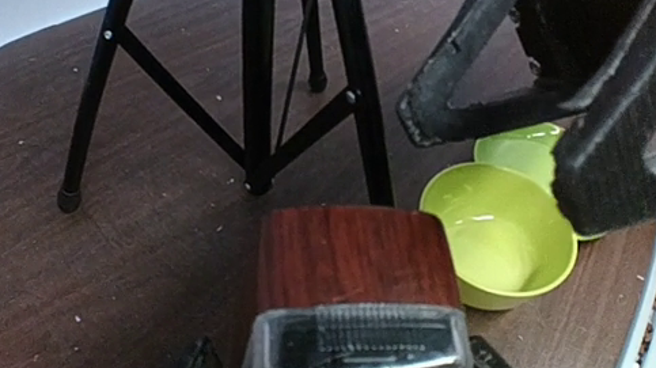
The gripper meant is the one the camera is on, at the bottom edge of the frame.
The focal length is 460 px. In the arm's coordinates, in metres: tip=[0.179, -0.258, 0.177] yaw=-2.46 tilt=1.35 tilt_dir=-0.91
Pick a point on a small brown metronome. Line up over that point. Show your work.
Small brown metronome: at (355, 257)
Spot straight below the gripper: (336, 362)
Error right in the picture ≈ 0.000 m
Error up in the picture ≈ 0.006 m
Picture right, in the arm's axes = (cos(yaw), sin(yaw)) = (cos(-2.46), sin(-2.46)) = (-0.777, -0.630)
Picture up, in the arm's axes = (-sin(yaw), cos(yaw)) = (0.630, -0.777)
Move = error right × picture right + error up × picture up = 0.000 × (-0.777, -0.630) + 0.006 × (0.630, -0.777) = (0.004, -0.005) m
New position = tip + move = (0.179, -0.258) + (0.004, -0.005) = (0.183, -0.263) m
Length of the move = √(0.004² + (-0.005)²) = 0.006 m
Lined up to begin with (within 0.02 m)? 0.006 < 0.02, so yes
